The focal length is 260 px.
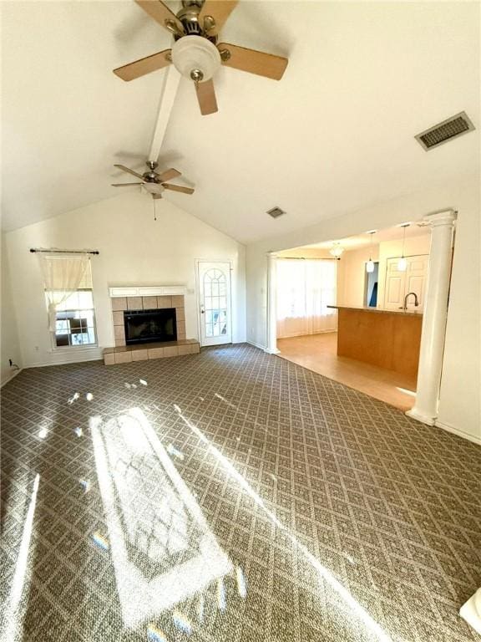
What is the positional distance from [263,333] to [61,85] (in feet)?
16.2

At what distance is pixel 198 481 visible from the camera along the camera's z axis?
208 centimetres

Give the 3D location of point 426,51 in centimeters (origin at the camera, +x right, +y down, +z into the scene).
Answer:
(121, -175, 169)

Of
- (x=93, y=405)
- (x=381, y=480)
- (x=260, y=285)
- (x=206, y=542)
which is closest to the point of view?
(x=206, y=542)

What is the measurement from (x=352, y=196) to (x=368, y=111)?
3.95 ft

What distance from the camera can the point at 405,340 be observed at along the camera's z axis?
14.2 feet

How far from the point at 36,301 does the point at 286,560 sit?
5.53m

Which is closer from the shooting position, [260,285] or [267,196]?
[267,196]

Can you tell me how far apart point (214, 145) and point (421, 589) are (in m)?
4.13

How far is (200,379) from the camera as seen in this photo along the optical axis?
168 inches

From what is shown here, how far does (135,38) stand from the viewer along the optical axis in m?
1.86

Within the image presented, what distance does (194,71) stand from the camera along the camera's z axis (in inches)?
64.2

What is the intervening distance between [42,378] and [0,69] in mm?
4094

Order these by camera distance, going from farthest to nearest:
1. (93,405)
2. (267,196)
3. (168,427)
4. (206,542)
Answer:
(267,196)
(93,405)
(168,427)
(206,542)

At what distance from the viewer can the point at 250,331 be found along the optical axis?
6641mm

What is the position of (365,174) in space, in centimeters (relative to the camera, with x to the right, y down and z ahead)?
(138, -162, 289)

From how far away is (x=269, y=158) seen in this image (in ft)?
10.2

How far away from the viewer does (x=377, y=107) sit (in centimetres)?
214

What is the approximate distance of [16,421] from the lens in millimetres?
2975

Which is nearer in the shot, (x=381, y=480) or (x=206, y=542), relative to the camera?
(x=206, y=542)

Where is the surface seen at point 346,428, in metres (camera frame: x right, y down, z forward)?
(1.14, 1.16, 2.81)

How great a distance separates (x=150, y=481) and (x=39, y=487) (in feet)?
2.75

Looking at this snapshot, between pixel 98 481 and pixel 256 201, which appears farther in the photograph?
pixel 256 201
